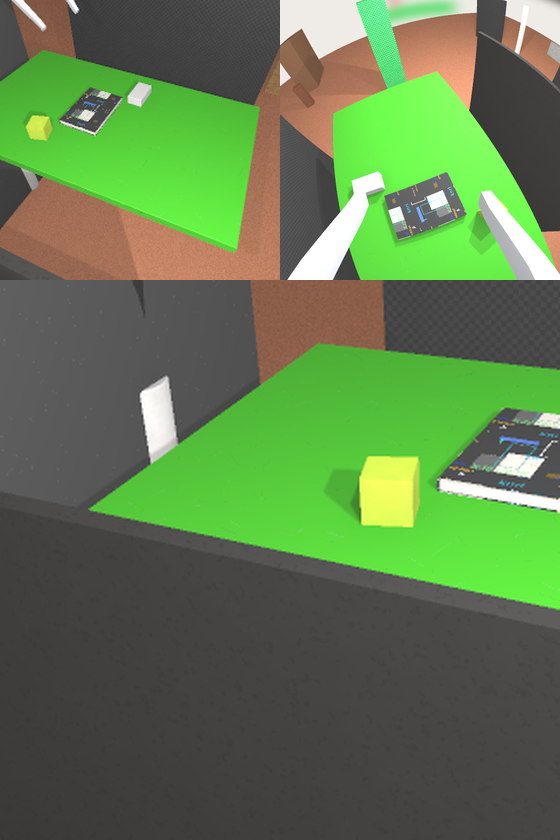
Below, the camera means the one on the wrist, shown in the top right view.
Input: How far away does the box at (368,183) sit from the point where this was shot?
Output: Somewhere near 423 mm.
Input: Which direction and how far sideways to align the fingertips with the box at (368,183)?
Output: I'd say 159 mm left.
